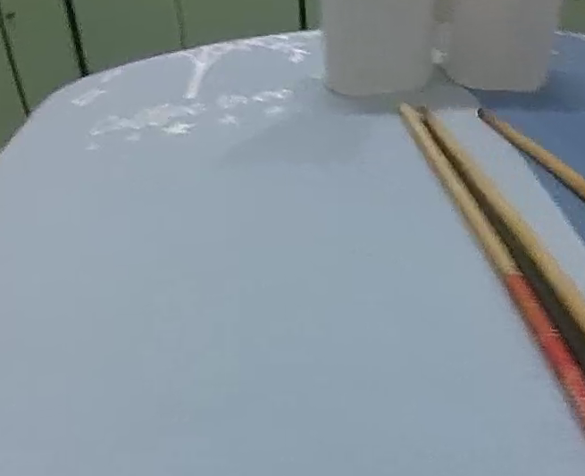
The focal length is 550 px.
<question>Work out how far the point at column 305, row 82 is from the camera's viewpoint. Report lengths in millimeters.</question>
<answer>It's about 350 millimeters away.</answer>
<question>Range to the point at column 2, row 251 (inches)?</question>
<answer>It's 9.8 inches away.</answer>
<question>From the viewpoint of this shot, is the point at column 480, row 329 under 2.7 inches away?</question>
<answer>No.</answer>
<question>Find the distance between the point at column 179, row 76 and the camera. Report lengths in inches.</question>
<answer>Somewhere near 15.7 inches.</answer>
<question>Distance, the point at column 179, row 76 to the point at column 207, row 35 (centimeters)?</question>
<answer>My estimate is 177.3 centimeters.</answer>
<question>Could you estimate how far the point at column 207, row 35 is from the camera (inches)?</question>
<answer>It's roughly 79.4 inches from the lens.</answer>
